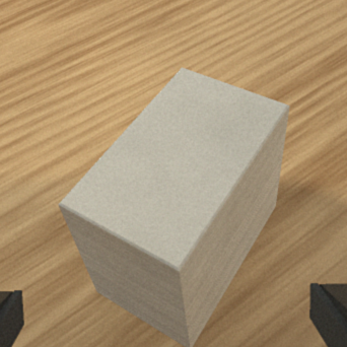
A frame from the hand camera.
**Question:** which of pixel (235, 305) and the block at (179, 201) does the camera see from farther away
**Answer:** Pixel (235, 305).

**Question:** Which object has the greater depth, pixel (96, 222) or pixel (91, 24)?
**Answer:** Pixel (91, 24).

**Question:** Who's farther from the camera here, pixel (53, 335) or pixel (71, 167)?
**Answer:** Pixel (71, 167).

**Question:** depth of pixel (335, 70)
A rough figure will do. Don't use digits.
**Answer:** Eight inches.

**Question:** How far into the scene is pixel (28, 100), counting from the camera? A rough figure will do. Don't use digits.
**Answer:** Eight inches.

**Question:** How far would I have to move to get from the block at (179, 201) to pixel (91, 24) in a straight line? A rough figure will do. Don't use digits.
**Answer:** Six inches.

